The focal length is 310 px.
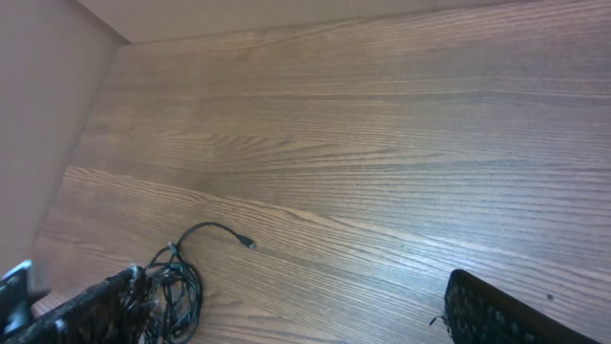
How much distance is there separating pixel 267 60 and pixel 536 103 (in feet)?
1.56

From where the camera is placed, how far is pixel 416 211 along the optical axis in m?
0.44

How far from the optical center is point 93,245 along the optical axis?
2.261 feet

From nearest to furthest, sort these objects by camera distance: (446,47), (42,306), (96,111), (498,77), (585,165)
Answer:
(585,165)
(498,77)
(446,47)
(42,306)
(96,111)

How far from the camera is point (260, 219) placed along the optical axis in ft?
1.76

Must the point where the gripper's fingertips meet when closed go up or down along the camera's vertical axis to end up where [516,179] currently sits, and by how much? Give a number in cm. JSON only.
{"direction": "up", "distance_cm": 2.3}

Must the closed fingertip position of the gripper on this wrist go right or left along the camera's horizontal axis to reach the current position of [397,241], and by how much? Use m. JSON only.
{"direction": "right", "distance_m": 0.133}

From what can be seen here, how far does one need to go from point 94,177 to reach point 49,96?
0.807 feet

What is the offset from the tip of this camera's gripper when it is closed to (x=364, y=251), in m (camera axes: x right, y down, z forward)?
(0.089, 0.083, 0.354)

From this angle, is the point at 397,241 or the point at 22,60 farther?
the point at 22,60

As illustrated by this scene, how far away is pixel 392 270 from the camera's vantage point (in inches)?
16.74

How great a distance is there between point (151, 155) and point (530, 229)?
2.344ft

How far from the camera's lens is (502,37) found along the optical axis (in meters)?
0.46

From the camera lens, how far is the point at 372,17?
573 millimetres

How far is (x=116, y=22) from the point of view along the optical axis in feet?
2.67

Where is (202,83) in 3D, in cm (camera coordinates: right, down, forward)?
(-23.0, -19.9, 71.0)

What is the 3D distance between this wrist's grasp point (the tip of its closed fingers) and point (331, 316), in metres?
0.39

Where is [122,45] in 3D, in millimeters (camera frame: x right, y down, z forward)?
(-536, -371, 913)

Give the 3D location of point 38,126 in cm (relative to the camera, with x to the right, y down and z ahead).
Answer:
(-66.9, -11.1, 77.7)

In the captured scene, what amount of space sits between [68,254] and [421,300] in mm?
769

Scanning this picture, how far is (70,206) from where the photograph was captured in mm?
769

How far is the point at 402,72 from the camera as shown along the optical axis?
51.3 centimetres

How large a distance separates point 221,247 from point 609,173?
1.827ft

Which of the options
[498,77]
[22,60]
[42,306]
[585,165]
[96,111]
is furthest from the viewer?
[96,111]

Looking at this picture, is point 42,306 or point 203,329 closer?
point 203,329

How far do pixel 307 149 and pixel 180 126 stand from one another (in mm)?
328

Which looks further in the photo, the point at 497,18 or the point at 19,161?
the point at 19,161
